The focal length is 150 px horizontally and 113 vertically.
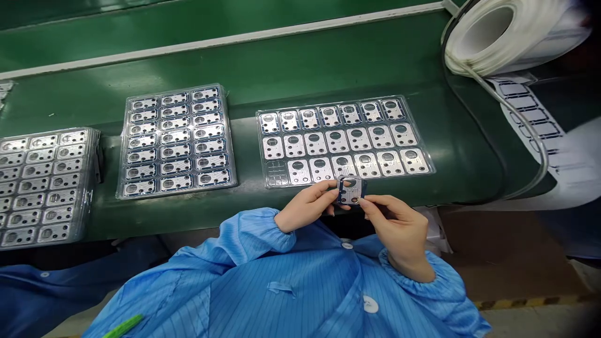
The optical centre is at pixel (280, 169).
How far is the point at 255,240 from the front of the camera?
220mm

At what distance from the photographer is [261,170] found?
0.300m

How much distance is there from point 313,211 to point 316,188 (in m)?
0.047

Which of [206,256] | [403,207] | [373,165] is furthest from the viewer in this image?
[373,165]

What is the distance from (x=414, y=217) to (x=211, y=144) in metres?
0.370

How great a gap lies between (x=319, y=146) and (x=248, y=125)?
16.6cm

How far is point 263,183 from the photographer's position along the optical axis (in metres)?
0.296

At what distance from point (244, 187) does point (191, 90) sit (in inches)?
13.08

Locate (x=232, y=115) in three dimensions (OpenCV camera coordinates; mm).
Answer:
(-113, -168, 349)

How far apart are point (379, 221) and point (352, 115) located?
0.902 feet

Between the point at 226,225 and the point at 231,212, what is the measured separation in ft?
0.105

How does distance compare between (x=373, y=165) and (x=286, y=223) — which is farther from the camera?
(x=373, y=165)

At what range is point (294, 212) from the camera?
0.215 metres

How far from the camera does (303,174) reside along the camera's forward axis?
29.5 centimetres

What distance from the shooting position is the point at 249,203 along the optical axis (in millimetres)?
292

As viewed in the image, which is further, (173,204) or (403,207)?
(173,204)

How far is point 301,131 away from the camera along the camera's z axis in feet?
1.047

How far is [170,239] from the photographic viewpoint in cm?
102.0

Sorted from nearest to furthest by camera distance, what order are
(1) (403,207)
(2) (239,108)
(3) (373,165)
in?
(1) (403,207) < (3) (373,165) < (2) (239,108)

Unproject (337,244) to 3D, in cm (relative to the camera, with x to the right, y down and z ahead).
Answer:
(11.3, 19.9, 30.3)

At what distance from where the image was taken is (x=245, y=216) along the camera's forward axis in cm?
23.8

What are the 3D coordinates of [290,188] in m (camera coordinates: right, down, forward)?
(0.018, 0.048, 0.292)

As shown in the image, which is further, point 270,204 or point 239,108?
point 239,108
